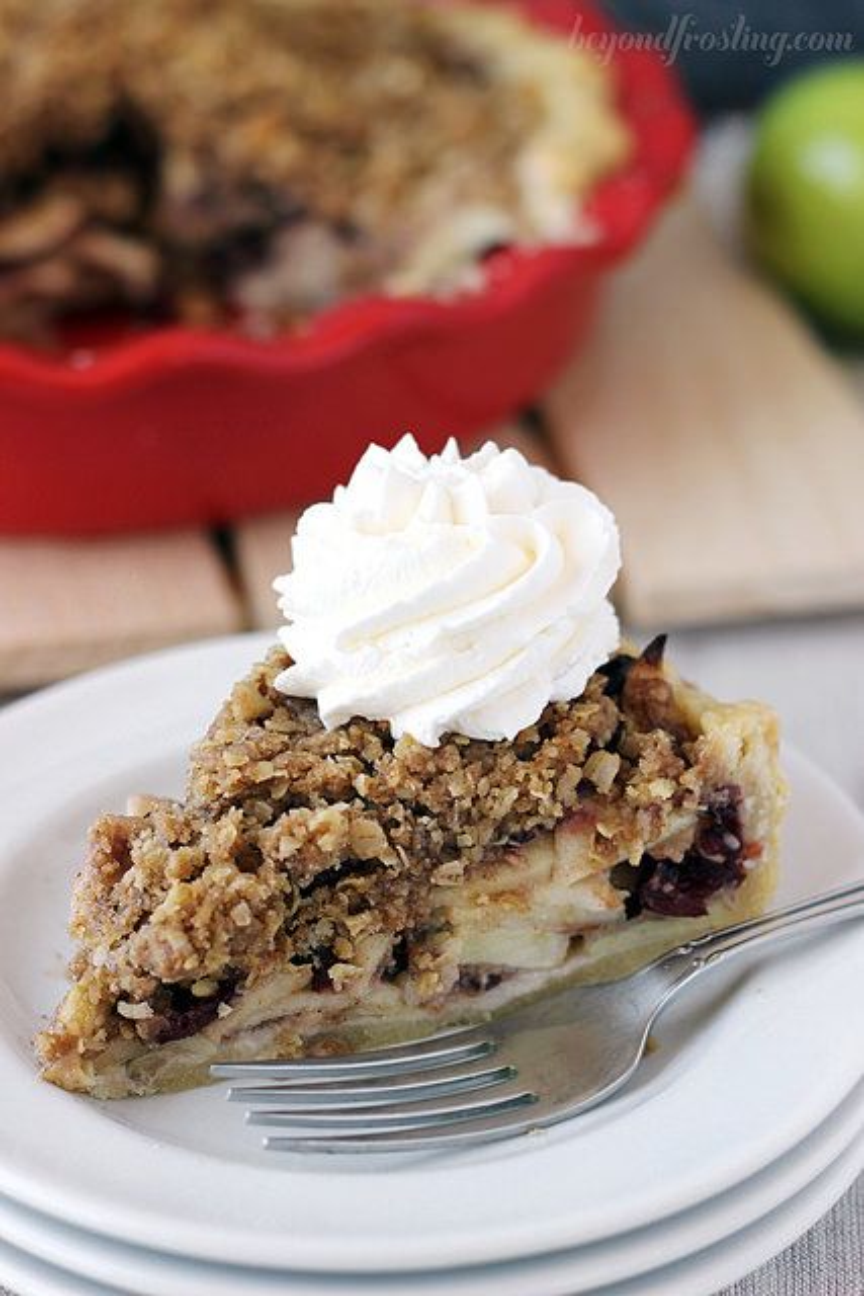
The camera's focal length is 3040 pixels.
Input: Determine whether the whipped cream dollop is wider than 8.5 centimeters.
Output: No
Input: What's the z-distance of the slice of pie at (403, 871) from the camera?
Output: ~44 centimeters
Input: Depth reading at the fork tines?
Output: ~43 centimeters
